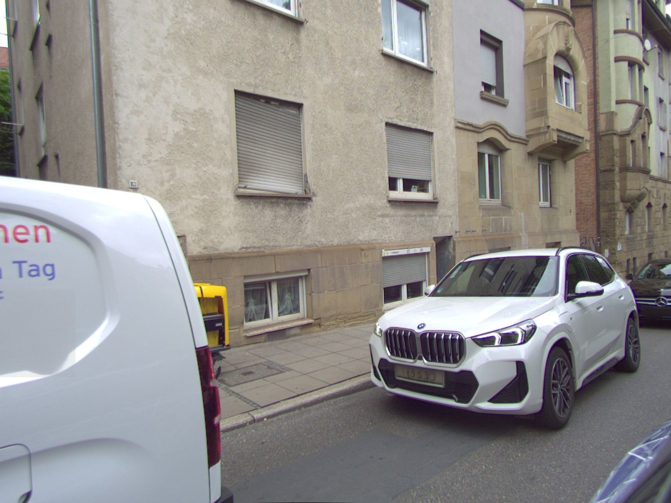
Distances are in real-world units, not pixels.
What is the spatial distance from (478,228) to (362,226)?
473cm

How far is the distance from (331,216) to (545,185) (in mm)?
11247

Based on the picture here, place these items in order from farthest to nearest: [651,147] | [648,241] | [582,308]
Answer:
[648,241]
[651,147]
[582,308]

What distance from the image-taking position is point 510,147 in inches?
533

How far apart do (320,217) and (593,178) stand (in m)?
18.9

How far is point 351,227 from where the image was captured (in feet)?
28.3

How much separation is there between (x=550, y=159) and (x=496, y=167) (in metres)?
3.68

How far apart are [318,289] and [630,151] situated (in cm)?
2020

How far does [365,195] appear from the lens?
8906mm

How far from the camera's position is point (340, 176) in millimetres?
8433

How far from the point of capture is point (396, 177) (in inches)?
391

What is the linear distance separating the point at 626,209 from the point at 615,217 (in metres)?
1.19

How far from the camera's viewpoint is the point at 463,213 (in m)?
11.6

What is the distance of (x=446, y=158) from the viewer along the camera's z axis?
11000mm

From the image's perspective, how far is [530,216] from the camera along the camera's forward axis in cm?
1430

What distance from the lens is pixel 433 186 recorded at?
1078cm

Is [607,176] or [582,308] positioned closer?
[582,308]

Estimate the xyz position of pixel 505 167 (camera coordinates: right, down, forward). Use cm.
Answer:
(542, -256, 1365)

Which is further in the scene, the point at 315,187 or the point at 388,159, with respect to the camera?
the point at 388,159

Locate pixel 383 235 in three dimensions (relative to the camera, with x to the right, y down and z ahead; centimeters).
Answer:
(107, -33, 928)

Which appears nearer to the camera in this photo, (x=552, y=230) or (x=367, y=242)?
(x=367, y=242)

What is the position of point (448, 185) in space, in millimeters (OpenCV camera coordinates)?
(2940, -1670, 11051)

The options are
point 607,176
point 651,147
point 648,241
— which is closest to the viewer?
point 607,176
